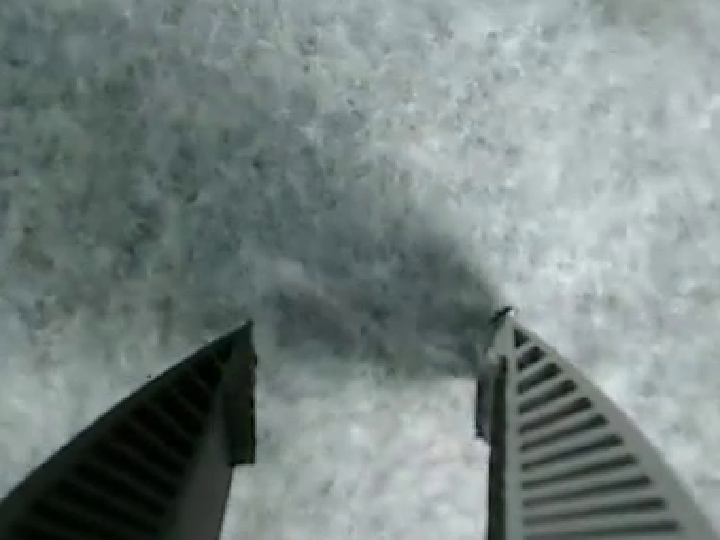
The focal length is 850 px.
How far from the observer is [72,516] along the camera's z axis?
0.289 ft

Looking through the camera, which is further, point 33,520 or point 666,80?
point 666,80

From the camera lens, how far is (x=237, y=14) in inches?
4.50

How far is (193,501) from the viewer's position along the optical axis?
0.325 feet

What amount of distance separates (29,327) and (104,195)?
24mm

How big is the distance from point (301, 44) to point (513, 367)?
0.167 feet

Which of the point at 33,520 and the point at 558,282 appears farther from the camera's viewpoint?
the point at 558,282

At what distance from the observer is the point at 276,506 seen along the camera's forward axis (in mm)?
133

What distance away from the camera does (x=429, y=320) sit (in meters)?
0.124

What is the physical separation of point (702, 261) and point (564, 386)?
0.032m

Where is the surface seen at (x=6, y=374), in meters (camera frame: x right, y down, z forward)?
(-0.055, 0.016, 0.130)

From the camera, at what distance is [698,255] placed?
12.3cm

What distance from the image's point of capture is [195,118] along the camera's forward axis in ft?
0.387

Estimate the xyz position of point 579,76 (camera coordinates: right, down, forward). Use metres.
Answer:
(0.029, -0.026, 0.116)

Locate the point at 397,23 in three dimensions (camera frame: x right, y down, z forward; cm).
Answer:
(0.5, -3.3, 11.4)

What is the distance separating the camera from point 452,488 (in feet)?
0.429

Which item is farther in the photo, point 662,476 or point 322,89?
point 322,89

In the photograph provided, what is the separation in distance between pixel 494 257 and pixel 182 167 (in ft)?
0.151

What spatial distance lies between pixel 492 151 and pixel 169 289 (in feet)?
0.165

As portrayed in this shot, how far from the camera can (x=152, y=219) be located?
122 mm

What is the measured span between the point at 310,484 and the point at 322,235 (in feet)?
0.128
